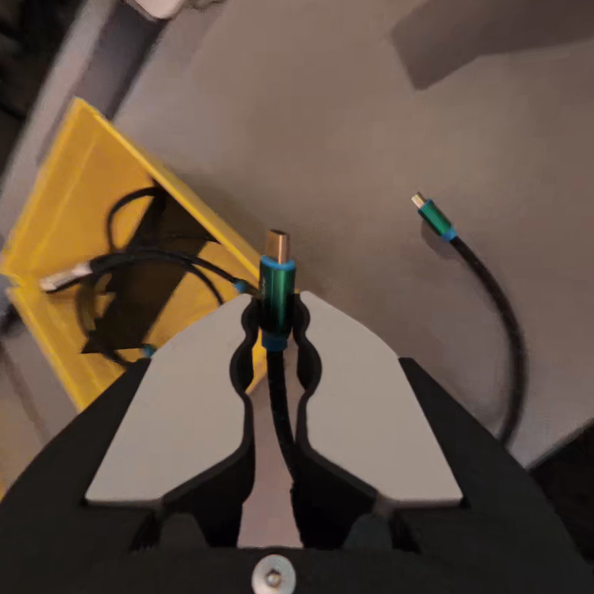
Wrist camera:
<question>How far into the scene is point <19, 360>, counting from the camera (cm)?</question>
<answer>Around 55.5 cm</answer>
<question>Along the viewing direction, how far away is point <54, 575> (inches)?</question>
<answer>Around 1.9 in</answer>
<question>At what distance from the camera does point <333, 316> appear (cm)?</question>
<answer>Around 11.2 cm</answer>
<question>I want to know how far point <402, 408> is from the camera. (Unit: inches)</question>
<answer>Around 3.1 in</answer>
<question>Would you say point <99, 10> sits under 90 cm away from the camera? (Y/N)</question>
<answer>Y</answer>
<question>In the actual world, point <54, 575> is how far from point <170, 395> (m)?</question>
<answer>Around 0.037 m</answer>
